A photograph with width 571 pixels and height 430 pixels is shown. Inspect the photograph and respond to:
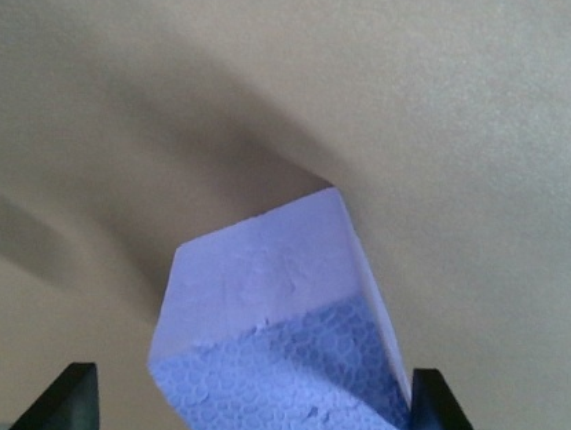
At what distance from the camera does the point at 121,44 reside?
0.505 ft

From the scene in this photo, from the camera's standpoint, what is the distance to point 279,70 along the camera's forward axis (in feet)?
0.520

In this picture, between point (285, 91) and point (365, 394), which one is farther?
point (285, 91)

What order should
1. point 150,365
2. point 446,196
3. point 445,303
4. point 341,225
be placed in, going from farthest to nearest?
point 445,303, point 446,196, point 341,225, point 150,365

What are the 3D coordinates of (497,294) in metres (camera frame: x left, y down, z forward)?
(-0.079, 0.029, 0.198)

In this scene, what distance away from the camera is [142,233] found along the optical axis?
18.3 cm

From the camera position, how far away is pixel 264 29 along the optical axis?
0.153 m

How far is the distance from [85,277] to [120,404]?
0.062 m

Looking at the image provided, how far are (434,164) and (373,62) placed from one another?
4.0 cm

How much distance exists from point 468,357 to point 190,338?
0.125 meters

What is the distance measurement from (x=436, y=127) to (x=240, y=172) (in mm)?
65

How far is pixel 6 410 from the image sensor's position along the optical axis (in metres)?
0.219

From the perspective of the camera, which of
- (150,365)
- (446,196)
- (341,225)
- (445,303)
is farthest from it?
(445,303)

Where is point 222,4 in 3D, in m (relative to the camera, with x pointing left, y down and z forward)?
(0.018, -0.060, 0.149)

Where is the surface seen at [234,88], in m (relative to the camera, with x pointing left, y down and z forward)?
(0.015, -0.038, 0.161)

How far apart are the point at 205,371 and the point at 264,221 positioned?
56mm

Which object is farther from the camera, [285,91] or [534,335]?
[534,335]

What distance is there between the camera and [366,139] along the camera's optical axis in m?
0.169

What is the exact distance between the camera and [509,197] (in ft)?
0.590

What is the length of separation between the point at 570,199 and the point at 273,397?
4.76 inches

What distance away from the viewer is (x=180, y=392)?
0.137 meters

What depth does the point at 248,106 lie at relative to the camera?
0.163 metres

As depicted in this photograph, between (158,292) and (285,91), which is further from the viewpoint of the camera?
(158,292)
